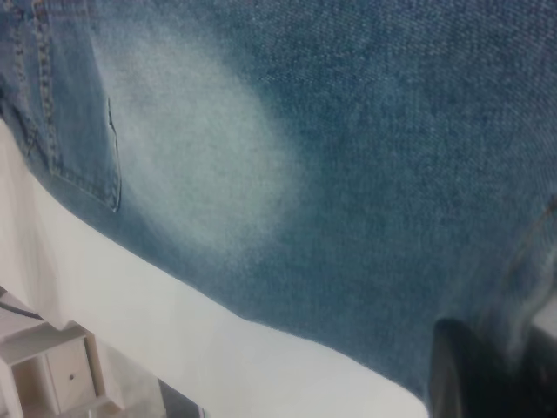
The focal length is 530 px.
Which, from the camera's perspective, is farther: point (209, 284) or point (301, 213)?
point (209, 284)

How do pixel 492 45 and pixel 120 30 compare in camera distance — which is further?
pixel 120 30

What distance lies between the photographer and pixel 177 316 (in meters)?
0.310

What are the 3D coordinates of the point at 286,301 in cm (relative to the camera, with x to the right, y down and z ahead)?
(0.5, 3.6, 21.6)

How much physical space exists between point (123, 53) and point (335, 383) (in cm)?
16.9

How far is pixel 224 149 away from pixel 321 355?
0.096 meters

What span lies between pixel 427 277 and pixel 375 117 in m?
0.053

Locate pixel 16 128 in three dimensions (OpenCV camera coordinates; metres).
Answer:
(-0.197, -0.066, 0.409)

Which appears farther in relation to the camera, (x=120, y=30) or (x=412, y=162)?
(x=120, y=30)

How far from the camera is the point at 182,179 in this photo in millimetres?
232

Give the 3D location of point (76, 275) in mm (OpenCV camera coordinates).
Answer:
(-155, 48, 418)

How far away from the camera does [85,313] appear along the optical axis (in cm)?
42.3

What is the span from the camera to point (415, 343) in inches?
6.99

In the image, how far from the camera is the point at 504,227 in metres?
0.146

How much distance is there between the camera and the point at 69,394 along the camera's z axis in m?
3.086

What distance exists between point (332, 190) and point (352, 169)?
1.2 centimetres

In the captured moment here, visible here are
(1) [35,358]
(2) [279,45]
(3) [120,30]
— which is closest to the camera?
(2) [279,45]

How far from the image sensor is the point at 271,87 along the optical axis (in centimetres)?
18.4

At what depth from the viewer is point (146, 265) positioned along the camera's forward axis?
1.061ft

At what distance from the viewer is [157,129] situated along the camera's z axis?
0.231m

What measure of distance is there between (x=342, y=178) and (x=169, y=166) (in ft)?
0.294

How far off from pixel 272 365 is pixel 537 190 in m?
0.155

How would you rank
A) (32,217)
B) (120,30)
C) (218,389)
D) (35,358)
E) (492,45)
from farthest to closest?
(35,358) → (32,217) → (218,389) → (120,30) → (492,45)
